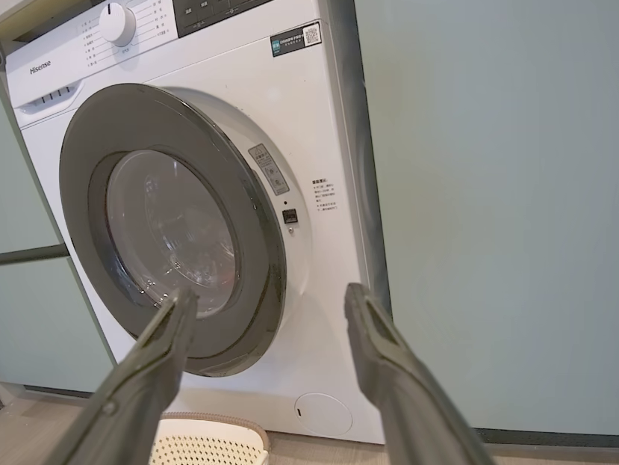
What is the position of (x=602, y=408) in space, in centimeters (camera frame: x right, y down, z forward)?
(43.8, 26.3, 57.1)

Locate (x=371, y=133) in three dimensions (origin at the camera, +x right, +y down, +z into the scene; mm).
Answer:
(82, -132, 498)

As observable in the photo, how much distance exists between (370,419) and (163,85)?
66.8 centimetres

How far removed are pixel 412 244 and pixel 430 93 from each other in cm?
20.3

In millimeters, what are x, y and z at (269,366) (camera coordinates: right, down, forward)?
(-74, 255, 684)

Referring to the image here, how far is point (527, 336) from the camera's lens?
0.56 meters

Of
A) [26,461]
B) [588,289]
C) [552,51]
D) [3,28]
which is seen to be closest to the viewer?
[552,51]

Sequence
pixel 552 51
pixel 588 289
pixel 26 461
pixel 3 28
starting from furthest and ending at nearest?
pixel 26 461 > pixel 3 28 > pixel 588 289 > pixel 552 51

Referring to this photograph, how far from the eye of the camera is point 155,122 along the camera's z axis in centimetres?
52.4

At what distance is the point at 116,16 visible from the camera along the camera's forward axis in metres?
0.50

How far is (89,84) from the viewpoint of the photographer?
56.4 centimetres

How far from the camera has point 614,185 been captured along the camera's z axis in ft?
1.53

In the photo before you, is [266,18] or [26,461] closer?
[266,18]

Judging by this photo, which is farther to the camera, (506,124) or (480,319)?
(480,319)

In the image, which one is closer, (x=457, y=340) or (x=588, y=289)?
(x=588, y=289)

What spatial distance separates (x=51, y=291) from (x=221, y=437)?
1.713ft

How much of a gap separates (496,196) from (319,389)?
44.1 centimetres

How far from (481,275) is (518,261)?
0.159 ft

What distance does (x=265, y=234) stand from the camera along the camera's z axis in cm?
52.7

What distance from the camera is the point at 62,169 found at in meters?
0.60

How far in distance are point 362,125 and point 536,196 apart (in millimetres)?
237

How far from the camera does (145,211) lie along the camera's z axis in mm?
654

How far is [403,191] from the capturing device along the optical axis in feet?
1.70
